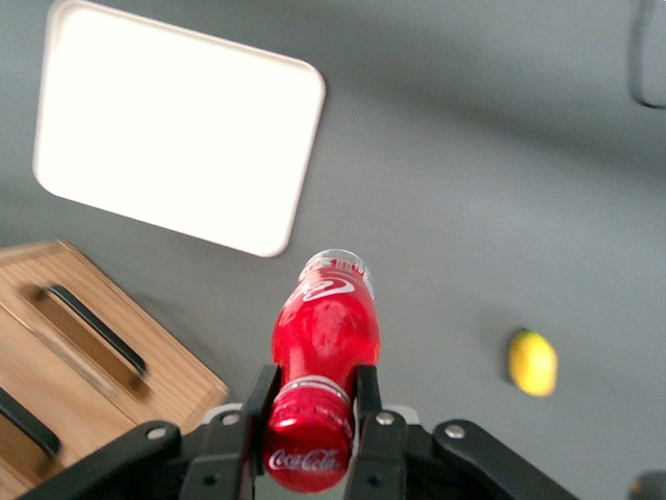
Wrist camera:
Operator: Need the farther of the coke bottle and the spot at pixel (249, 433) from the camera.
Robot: the coke bottle
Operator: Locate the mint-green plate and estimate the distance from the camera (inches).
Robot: no mint-green plate visible
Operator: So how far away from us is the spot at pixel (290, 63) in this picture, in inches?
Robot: 20.4 inches
